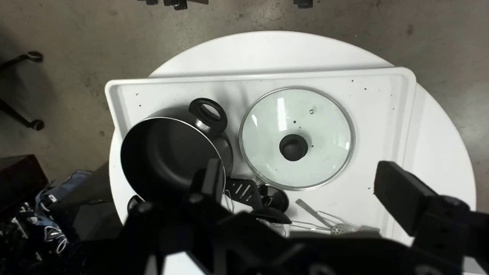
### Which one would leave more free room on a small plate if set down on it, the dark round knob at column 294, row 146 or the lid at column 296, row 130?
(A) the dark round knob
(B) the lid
A

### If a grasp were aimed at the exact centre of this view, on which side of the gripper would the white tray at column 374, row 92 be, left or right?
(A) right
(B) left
A

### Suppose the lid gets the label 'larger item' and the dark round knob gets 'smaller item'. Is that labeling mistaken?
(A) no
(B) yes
A

